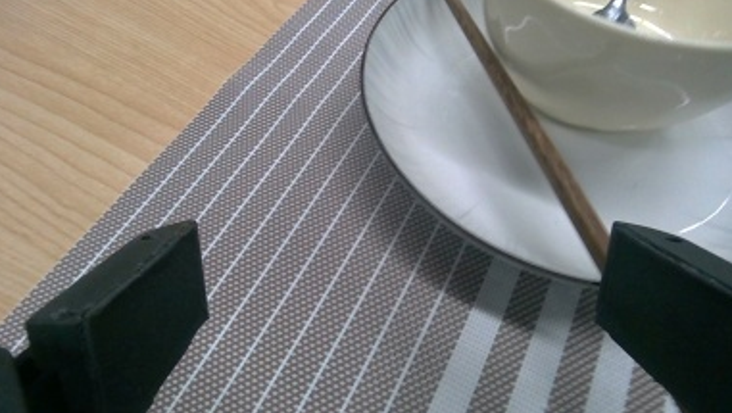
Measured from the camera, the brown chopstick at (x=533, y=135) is 18.0 cm away.
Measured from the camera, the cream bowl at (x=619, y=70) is 13.1 cm away.
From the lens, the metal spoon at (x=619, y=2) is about 18.4 cm away.
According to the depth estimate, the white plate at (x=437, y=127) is 18.7 cm from the camera.
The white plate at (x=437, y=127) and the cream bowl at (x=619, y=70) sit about 7.4 cm from each other.
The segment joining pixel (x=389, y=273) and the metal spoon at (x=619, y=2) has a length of 15.6 cm.
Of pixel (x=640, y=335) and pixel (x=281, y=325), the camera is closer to pixel (x=640, y=335).
